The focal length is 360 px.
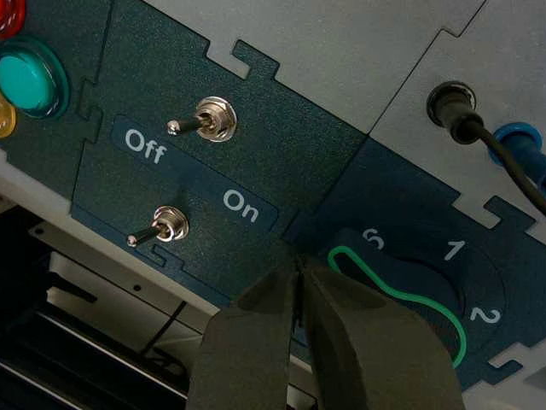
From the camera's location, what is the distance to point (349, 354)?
0.076m

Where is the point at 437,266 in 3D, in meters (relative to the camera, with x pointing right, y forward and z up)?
(0.061, 0.135, -0.023)

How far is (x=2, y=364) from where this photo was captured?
306mm

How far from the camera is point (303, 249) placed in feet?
0.485

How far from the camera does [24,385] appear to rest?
303mm

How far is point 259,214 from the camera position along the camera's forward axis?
14.7cm

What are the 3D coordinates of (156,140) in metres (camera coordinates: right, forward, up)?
(-0.046, 0.145, 0.026)

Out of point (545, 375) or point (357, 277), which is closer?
point (357, 277)

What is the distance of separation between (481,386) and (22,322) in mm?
372

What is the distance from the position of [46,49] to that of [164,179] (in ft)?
0.216

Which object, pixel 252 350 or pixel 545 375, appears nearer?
pixel 252 350

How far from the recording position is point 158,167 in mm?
150

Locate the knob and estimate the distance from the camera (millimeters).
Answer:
(405,286), 123 millimeters

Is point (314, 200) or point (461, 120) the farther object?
point (314, 200)

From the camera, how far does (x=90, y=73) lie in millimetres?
140

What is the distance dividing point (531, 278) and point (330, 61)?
10.3cm

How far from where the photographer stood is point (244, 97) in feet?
0.418

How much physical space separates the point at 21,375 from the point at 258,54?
1.116ft
